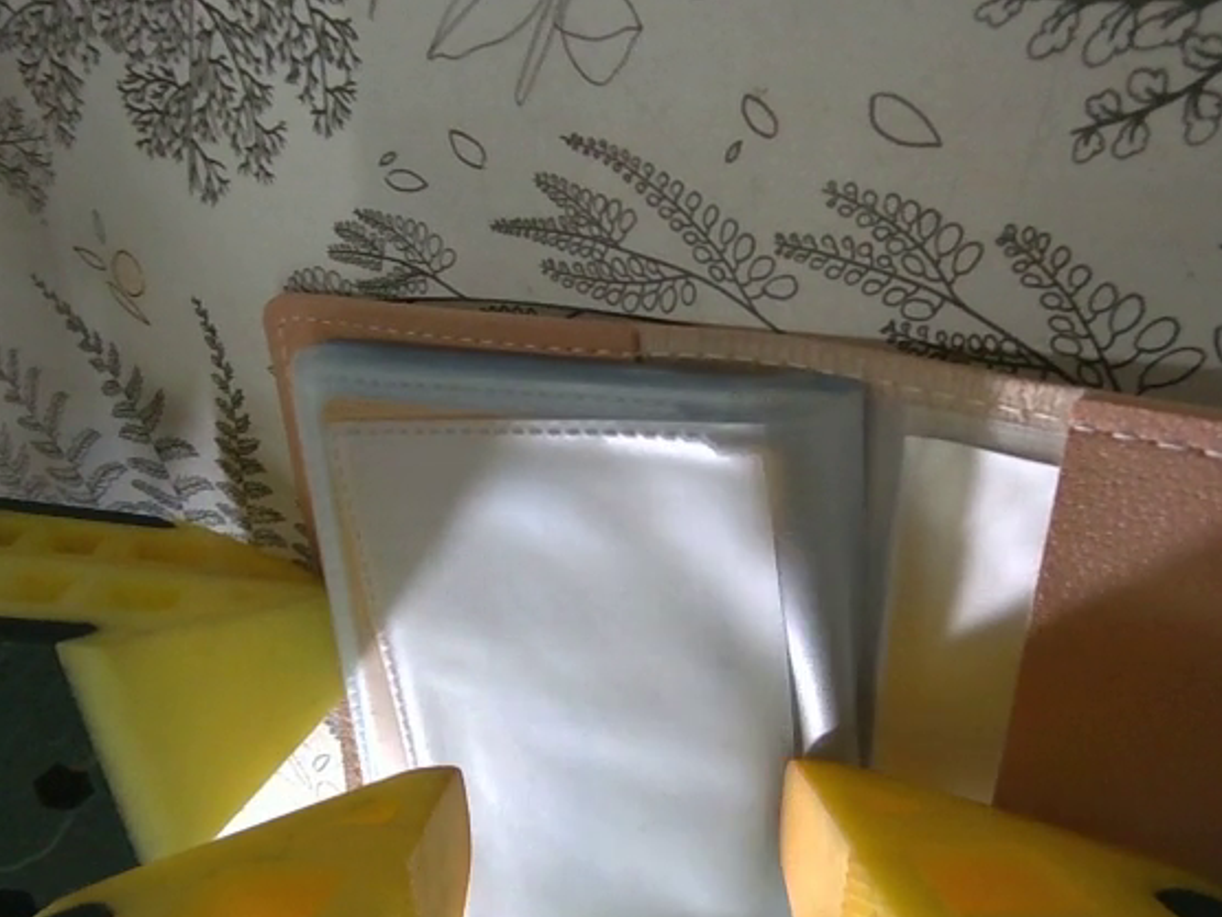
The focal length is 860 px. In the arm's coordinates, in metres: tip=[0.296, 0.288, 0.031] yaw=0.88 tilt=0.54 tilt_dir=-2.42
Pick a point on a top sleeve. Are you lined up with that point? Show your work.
Top sleeve: pixel (592, 632)
Going straight down, the gripper lands at: (660, 765)
Offset right in the image: about -0.008 m
Offset up in the image: about 0.016 m
Image right, in the arm's axes = (cos(yaw), sin(yaw)) = (cos(0.88), sin(0.88)) = (0.637, 0.771)
Image up, in the arm's axes = (-sin(yaw), cos(yaw)) = (-0.771, 0.637)
Move = offset right * image right + offset up * image up = -0.008 * (0.637, 0.771) + 0.016 * (-0.771, 0.637) = (-0.017, 0.004) m
New position = tip + move = (0.296, 0.288) + (-0.017, 0.004) = (0.279, 0.292) m
Distance to move = sqrt((-0.017)^2 + 0.004^2) = 0.017 m
Lined up (within 0.02 m)? 0.017 < 0.02, so yes
